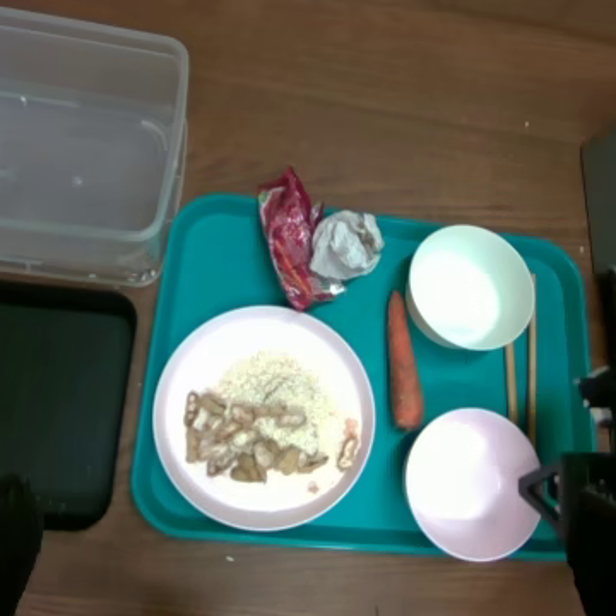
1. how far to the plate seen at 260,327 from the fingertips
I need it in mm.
400 mm
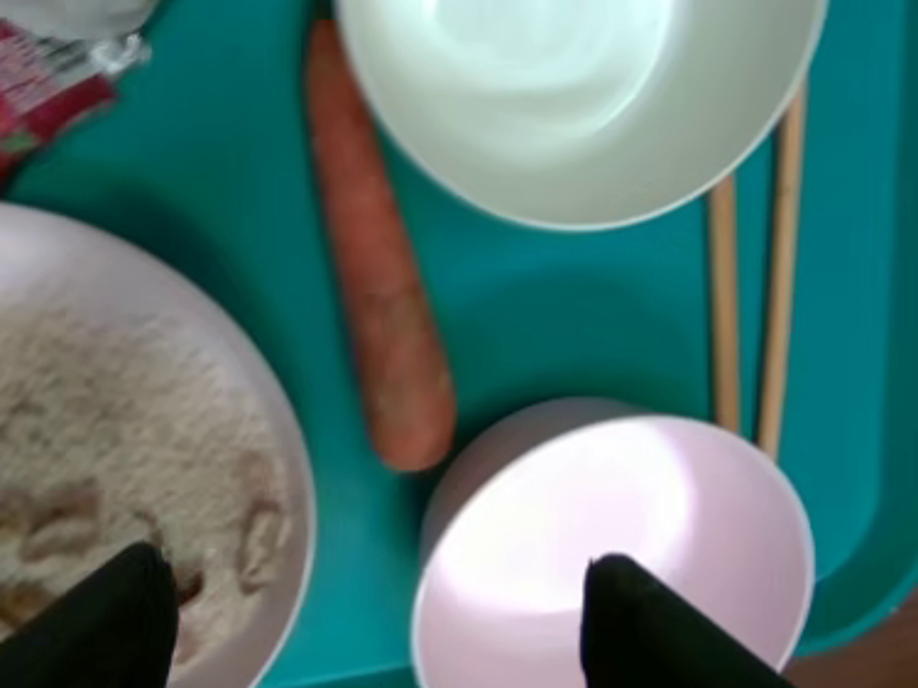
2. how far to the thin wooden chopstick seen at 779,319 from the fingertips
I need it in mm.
213 mm
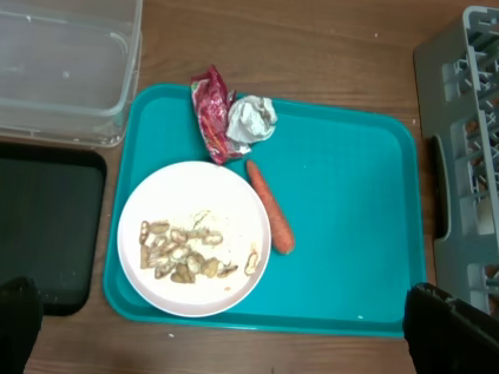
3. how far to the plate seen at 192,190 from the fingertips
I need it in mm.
398 mm
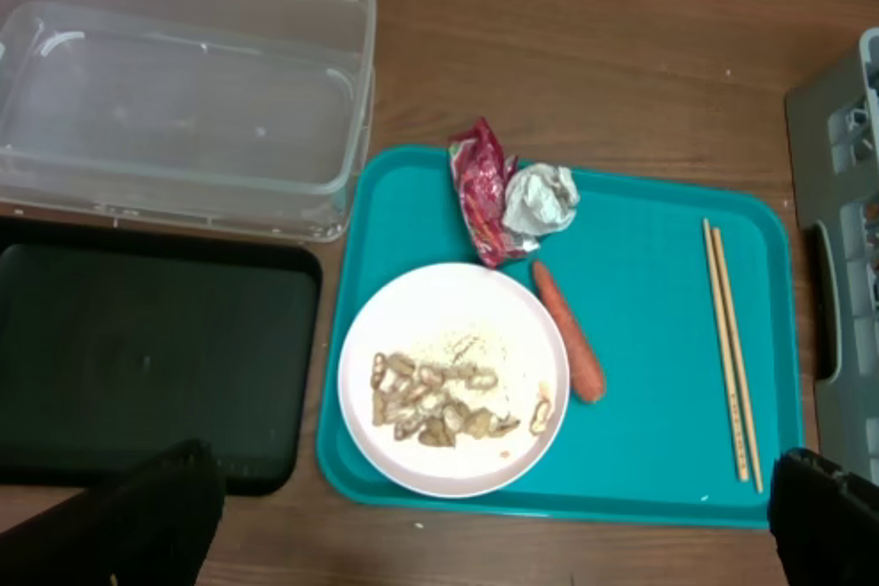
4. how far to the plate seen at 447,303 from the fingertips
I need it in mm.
398 mm
